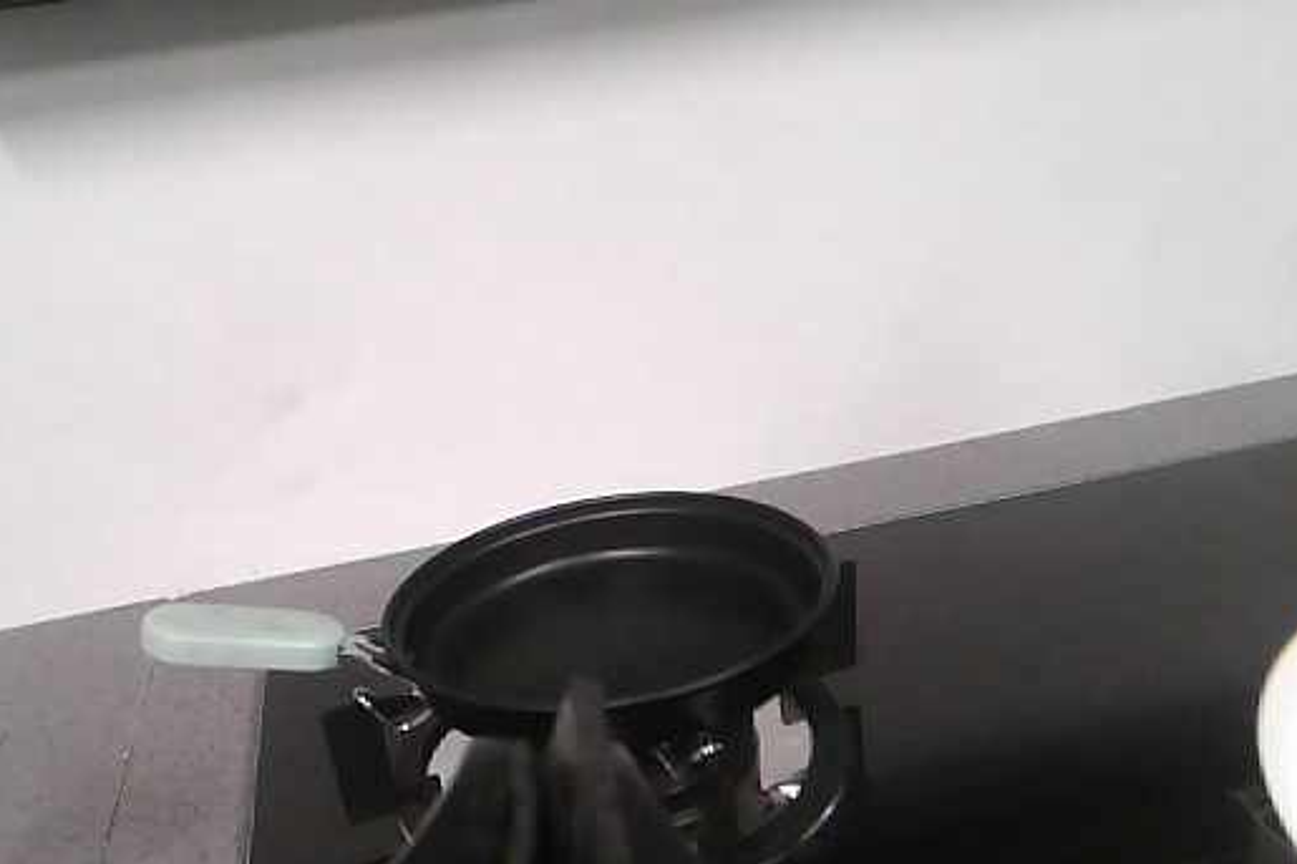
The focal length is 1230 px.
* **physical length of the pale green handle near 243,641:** 66 mm
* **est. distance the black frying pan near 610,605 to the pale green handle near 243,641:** 159 mm
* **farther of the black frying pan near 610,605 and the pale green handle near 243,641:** the black frying pan
